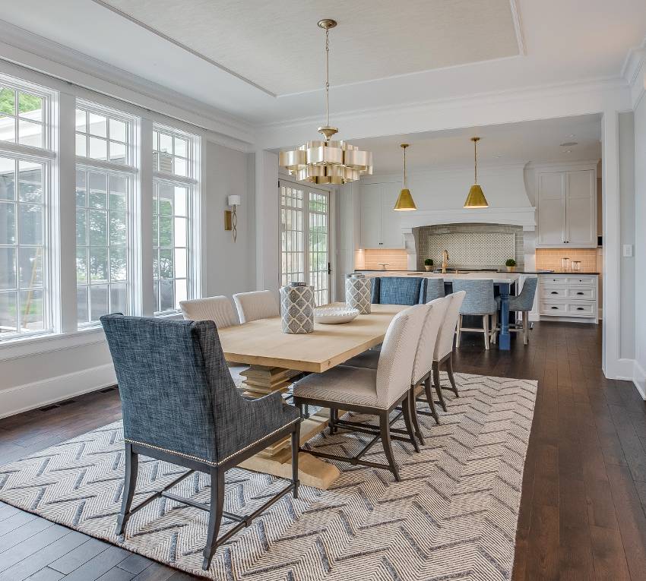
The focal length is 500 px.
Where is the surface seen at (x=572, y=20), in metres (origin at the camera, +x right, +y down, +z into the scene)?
(1.67, -1.81, 3.32)

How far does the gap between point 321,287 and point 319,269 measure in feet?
1.03

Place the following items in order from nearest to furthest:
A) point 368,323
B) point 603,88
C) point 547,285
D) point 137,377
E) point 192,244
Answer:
1. point 137,377
2. point 368,323
3. point 603,88
4. point 192,244
5. point 547,285

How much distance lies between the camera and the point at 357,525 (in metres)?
2.09

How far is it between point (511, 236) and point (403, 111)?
4614 millimetres

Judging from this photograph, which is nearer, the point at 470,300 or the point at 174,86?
the point at 174,86

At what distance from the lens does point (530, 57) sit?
393 centimetres

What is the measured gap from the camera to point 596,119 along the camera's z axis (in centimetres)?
473

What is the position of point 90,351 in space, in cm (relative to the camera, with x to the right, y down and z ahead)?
(-198, 52, 421)

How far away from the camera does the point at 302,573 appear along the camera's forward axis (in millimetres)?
1774

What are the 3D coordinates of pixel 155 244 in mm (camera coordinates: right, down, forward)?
(-1649, -449, 4891)

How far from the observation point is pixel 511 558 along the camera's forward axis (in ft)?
6.09

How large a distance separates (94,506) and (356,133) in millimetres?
4411

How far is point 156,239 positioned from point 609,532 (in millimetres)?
4282

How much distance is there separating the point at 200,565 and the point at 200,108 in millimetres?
4484

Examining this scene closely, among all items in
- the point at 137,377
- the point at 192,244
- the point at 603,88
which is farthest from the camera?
the point at 192,244

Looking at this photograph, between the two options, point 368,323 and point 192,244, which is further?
point 192,244

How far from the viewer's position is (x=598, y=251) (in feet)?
27.6

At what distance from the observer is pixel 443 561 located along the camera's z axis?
6.04 ft

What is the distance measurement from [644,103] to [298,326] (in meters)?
3.32

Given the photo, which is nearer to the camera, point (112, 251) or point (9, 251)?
point (9, 251)

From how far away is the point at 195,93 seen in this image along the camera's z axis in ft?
15.7

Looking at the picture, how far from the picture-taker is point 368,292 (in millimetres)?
3770
